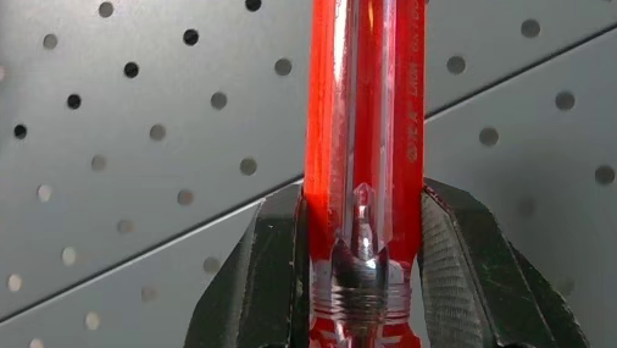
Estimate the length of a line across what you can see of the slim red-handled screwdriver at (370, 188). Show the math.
True size ≈ 2.3 cm
Opposite edges: (304, 187), (421, 189)
Size in the image = √((421 - 304)² + (189 - 187)²) = 117 px
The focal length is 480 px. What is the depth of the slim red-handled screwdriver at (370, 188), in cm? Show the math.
Depth = focal length · true size / size in the image = 480 · 2.3 / 117 = 9.4 cm
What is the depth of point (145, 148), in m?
0.17
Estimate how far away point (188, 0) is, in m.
0.17
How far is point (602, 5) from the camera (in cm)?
14.6
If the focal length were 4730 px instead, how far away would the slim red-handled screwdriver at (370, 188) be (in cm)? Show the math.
Depth = focal length · true size / size in the image = 4730 · 2.3 / 117 = 93.0 cm
